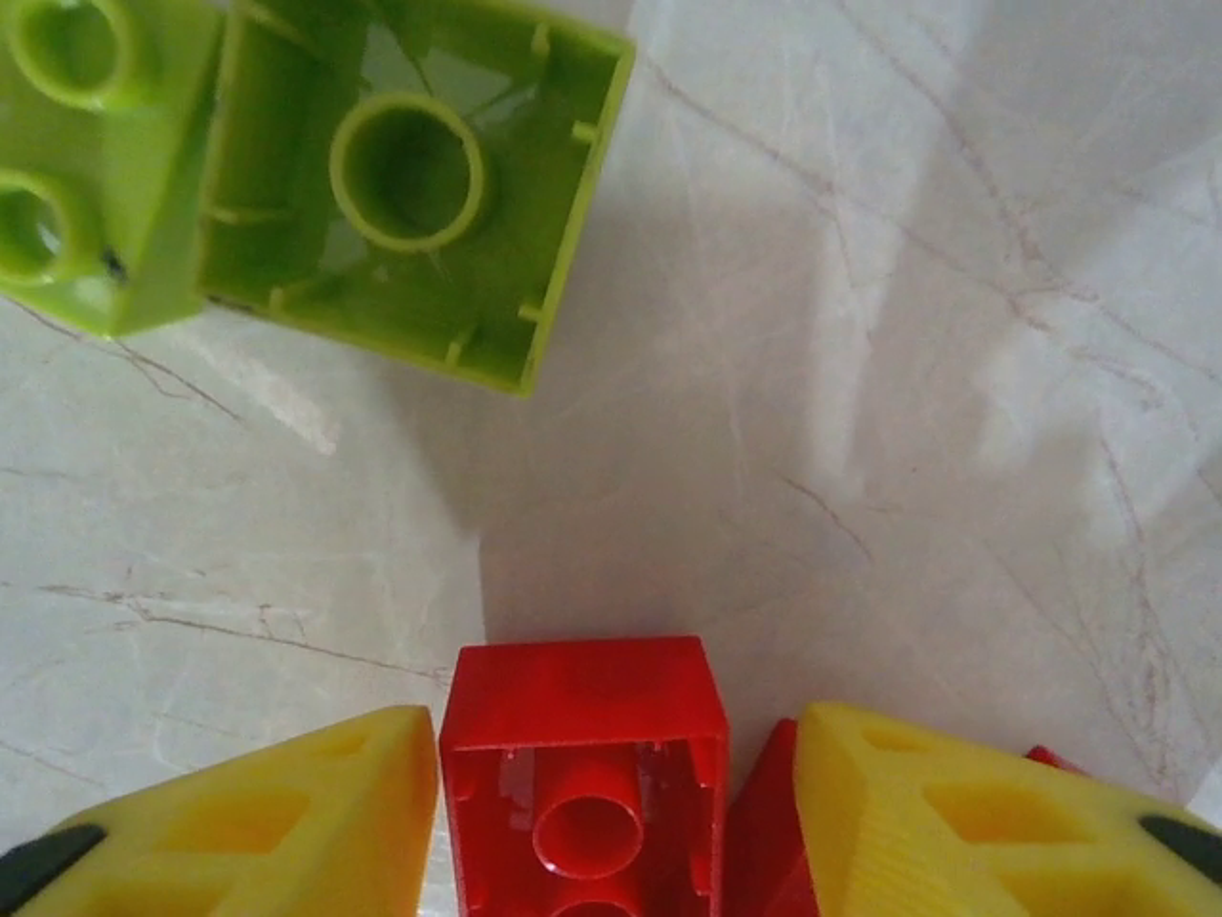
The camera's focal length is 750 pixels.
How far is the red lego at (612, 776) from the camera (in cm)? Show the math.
Physical size ≈ 3.1 cm
Endpoints: (443, 776), (728, 776)
Size in the image = 728 − 443 = 285 px
Depth = focal length × physical size ÷ size in the image = 750 × 3.1 ÷ 285 = 8.2 cm
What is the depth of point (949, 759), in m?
0.073
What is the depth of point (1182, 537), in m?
0.104
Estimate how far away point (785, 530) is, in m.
0.100
